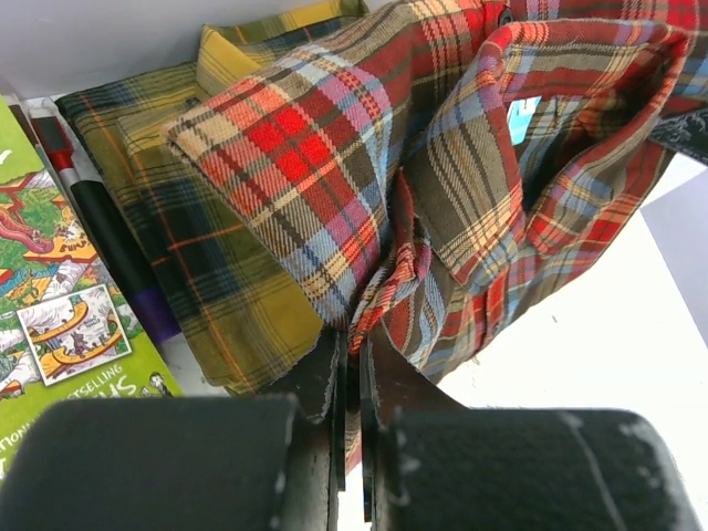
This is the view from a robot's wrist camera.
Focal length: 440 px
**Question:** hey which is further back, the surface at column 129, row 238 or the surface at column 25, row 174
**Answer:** surface at column 129, row 238

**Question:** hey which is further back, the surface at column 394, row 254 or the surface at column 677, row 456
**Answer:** surface at column 677, row 456

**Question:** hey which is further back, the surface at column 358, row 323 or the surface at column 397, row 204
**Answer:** surface at column 397, row 204

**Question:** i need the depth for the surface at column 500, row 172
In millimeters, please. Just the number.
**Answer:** 158

